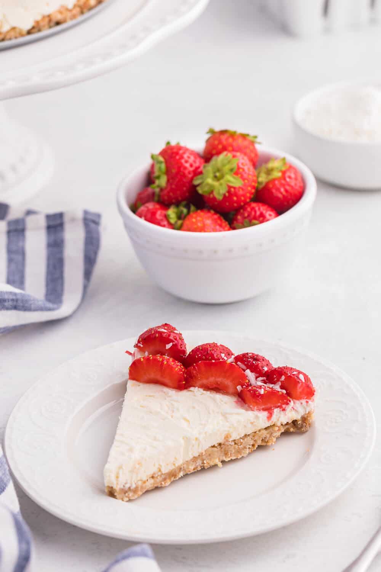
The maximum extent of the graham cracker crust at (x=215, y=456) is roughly 12.2 centimeters.
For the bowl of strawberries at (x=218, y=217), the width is 12.7 centimeters.
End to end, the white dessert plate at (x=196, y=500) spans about 19.7 centimeters.
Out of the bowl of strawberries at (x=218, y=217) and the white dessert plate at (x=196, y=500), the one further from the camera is the bowl of strawberries.
